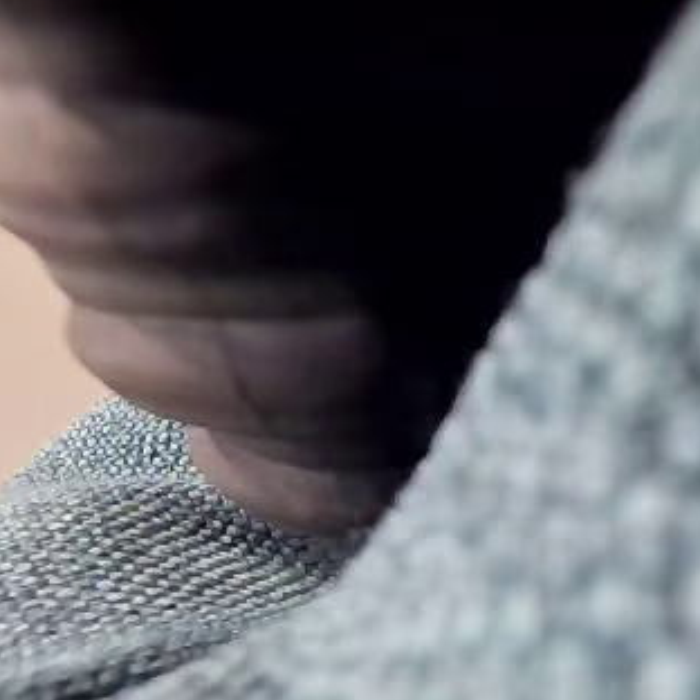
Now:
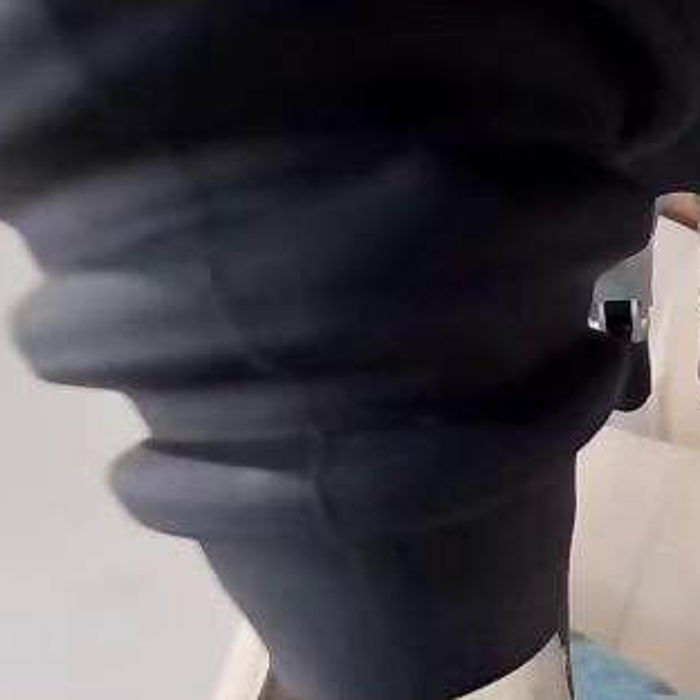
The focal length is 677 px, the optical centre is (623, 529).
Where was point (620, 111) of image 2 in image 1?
on the gripper
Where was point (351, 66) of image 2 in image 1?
on the gripper
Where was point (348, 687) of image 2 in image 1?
on the gripper
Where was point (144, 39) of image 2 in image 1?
on the gripper
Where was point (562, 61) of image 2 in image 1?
on the gripper
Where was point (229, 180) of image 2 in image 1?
on the gripper
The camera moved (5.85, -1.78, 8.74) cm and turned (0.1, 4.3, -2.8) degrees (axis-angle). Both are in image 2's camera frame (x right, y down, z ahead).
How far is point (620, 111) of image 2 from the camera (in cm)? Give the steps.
Match in image 1: it moves with the camera, so can't triangulate
Estimated depth ≈ 5.0 cm
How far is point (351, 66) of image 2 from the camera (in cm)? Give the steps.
Match in image 1: it moves with the camera, so can't triangulate
Estimated depth ≈ 3.8 cm
